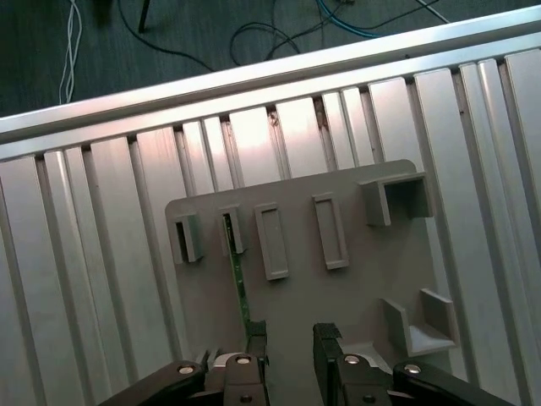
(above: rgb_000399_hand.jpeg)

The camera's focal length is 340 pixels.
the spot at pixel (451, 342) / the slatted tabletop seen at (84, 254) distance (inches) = 11.5
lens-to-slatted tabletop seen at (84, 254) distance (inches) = 11.0
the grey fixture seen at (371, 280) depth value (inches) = 10.6
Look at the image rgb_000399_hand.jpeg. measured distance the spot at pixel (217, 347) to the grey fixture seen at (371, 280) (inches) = 5.3
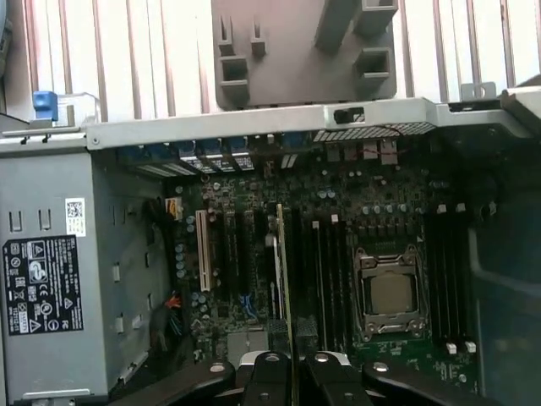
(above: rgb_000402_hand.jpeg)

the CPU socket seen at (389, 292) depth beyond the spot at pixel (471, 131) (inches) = 3.4
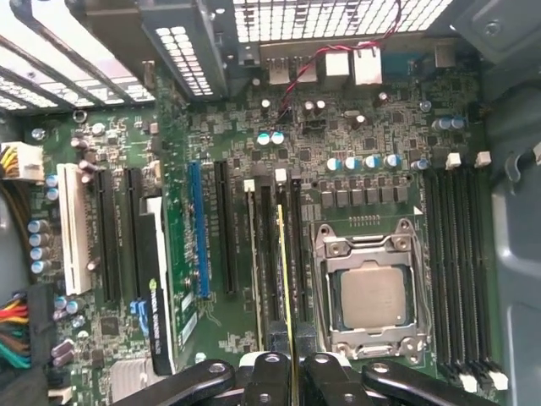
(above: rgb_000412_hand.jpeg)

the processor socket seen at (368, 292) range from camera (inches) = 8.9
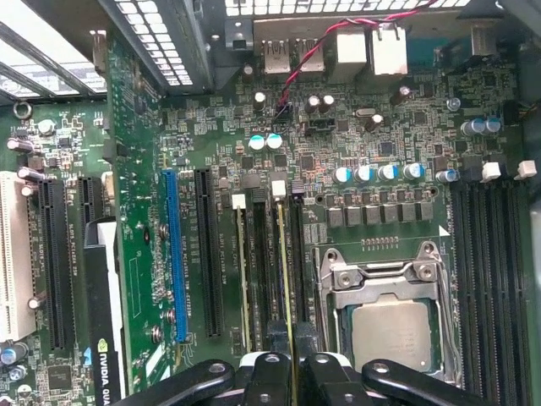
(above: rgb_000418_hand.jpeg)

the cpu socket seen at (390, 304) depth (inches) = 7.2
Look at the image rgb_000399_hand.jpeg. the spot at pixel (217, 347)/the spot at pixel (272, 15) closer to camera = spot at pixel (217, 347)
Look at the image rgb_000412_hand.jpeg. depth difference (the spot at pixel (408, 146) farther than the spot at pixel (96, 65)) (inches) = 2.5
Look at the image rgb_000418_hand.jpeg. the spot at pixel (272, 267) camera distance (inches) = 7.3
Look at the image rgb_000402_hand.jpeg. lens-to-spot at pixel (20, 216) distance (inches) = 8.7
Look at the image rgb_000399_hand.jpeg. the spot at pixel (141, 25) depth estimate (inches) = 43.8
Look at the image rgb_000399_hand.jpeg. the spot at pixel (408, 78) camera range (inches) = 11.1
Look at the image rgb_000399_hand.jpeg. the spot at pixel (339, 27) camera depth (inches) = 43.9
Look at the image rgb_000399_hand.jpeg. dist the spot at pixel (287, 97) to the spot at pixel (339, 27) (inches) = 39.6
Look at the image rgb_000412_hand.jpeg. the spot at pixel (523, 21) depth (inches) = 6.2
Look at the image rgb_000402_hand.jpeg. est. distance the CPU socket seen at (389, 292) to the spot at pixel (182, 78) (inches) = 13.2
